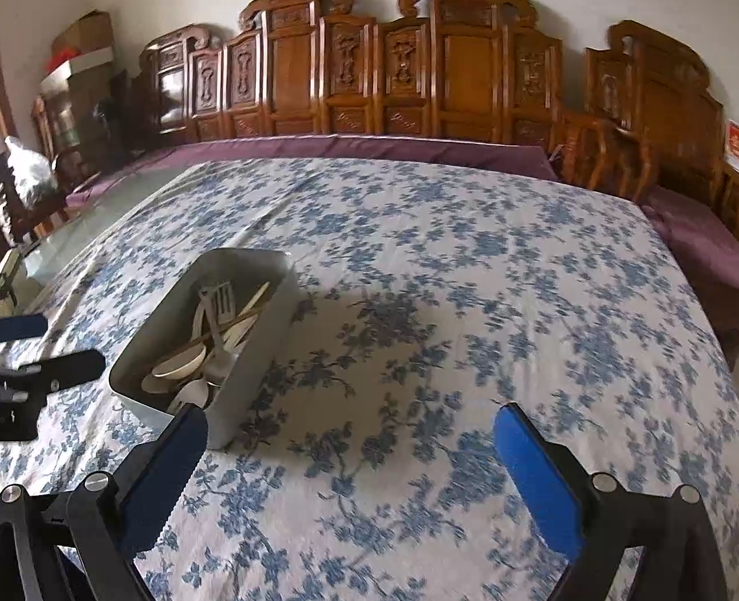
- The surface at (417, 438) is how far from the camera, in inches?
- 10.3 inches.
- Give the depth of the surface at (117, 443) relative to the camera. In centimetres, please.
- 24.7 centimetres.
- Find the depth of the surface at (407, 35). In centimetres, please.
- 104.3 centimetres.
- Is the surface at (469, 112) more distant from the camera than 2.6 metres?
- No.
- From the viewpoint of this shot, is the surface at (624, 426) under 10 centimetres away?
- No.
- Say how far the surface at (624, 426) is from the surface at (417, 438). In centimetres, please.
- 19.8 centimetres.
